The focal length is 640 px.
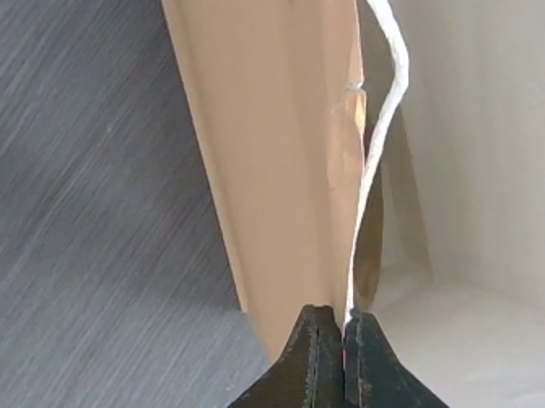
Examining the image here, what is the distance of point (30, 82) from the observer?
35.4 cm

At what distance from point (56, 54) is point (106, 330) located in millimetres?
153

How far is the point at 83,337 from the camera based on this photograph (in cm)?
37.0

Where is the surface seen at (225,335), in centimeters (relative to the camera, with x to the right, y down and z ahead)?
(-2.8, 8.0, 39.0)

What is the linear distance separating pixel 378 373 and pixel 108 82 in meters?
0.300

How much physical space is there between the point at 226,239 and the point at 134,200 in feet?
0.183

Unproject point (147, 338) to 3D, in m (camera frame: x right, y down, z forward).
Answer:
(-0.072, 0.079, 0.379)

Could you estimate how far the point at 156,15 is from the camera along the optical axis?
366mm

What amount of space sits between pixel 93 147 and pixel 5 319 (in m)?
0.104

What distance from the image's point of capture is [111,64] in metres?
0.363

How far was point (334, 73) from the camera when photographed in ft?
0.463

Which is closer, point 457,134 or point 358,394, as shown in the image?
point 358,394

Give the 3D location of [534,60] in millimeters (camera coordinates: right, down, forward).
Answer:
(119, -65, 281)

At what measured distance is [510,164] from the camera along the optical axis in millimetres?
308

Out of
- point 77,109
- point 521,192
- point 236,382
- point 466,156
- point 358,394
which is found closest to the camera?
point 358,394

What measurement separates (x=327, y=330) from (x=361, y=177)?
32 mm

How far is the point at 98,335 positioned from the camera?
37.2 centimetres

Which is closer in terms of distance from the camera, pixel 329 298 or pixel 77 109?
pixel 329 298

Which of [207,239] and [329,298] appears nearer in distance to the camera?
[329,298]

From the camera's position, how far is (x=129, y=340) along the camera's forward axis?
376 millimetres

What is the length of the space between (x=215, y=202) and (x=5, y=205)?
0.360 feet

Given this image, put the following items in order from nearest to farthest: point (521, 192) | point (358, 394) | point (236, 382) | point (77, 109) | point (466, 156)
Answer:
point (358, 394), point (521, 192), point (466, 156), point (77, 109), point (236, 382)

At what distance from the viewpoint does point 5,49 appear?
0.350 meters
